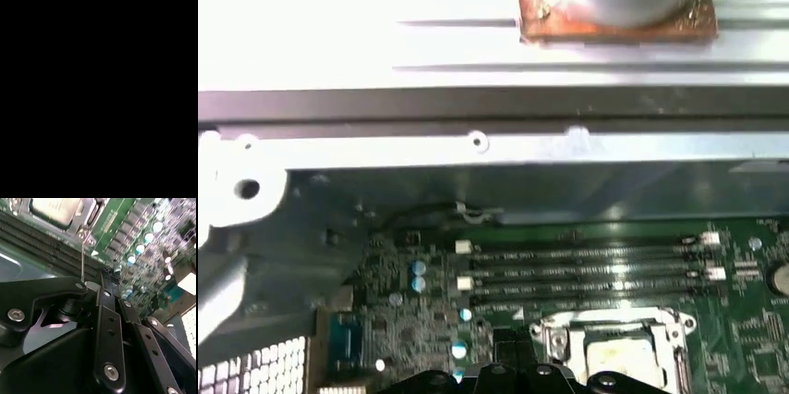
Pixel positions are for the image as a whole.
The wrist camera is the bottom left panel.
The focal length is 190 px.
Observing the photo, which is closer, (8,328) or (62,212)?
(8,328)

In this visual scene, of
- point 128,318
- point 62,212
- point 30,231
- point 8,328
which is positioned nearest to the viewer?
point 8,328

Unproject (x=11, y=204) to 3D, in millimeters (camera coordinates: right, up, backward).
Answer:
(-83, 88, -173)

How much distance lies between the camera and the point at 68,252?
0.675 ft

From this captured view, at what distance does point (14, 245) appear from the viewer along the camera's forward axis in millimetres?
206

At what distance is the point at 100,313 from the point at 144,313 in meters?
0.173

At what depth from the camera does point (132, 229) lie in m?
0.178

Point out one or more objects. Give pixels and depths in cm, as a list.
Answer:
- cpu cover (87, 205): 16.5 cm
- thin metal locking lever (82, 256): 20.4 cm

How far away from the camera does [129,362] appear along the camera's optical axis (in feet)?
0.268

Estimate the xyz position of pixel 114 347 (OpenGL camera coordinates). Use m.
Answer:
(0.006, -0.020, -0.074)

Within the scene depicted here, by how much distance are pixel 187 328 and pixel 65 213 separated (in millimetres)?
160

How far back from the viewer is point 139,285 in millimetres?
225

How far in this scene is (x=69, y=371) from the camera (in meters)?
0.064

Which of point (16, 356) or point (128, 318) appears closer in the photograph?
point (16, 356)

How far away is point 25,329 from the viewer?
0.224ft

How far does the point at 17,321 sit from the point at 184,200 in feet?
0.542

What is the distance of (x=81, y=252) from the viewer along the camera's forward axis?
201 mm
